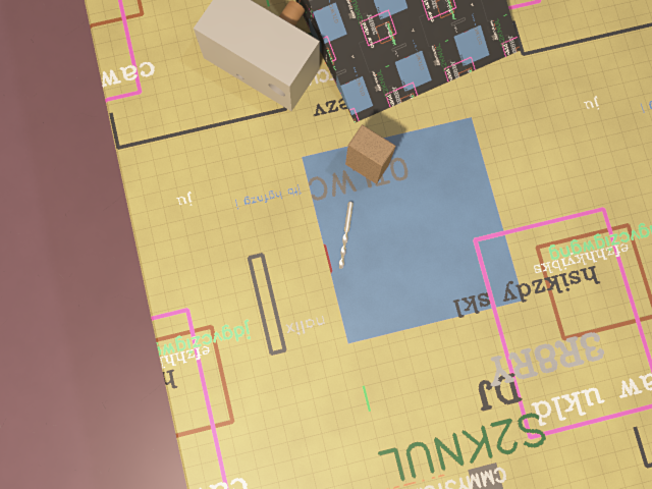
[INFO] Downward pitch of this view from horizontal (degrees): 81°
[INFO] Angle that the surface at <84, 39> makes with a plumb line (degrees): 90°
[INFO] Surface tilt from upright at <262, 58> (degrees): 90°
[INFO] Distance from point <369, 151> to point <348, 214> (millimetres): 68 mm
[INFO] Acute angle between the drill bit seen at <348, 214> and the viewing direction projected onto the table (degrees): 4°
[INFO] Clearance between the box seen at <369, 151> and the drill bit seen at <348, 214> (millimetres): 24 mm
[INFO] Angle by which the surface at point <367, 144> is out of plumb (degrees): 90°
